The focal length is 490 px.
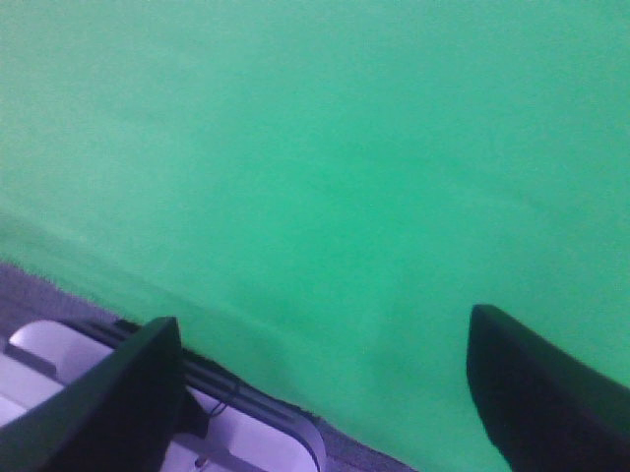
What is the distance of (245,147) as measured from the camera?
33.4 centimetres

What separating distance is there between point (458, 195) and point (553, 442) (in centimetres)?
24.6

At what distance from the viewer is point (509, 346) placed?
103 mm

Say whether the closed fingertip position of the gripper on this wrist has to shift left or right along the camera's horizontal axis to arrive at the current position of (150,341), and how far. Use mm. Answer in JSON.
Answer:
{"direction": "left", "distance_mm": 35}

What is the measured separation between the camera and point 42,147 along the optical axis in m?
0.348

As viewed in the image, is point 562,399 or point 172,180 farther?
point 172,180

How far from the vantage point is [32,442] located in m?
0.064

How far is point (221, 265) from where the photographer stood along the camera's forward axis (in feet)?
1.056

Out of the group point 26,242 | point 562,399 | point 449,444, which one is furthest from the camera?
point 26,242

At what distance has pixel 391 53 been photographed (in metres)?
0.337

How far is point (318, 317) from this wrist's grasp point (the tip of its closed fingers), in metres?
0.192

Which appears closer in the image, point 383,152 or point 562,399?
point 562,399

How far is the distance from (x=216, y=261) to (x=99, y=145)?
0.117 m

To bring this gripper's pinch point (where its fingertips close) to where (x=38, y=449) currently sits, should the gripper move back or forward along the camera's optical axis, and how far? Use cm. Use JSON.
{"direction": "back", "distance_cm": 5.7}

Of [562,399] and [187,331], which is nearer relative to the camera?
[562,399]

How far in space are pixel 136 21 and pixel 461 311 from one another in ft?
0.984

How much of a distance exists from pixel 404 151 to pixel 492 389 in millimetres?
235

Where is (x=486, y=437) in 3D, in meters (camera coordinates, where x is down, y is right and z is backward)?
(0.046, 0.036, -0.105)

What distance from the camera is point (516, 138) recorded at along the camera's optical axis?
0.319 metres

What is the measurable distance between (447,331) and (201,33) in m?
0.262

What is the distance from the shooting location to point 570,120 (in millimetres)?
319

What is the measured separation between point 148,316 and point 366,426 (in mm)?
226

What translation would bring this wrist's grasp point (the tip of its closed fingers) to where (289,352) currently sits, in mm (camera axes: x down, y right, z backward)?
(53, -16, -187)

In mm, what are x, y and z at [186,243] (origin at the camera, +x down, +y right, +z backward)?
(17, -85, -327)

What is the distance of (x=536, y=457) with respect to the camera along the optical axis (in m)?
0.086

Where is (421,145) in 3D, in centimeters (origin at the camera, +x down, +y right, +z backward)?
(-4.8, 7.0, -32.4)

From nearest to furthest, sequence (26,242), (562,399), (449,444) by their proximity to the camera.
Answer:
(562,399) < (449,444) < (26,242)
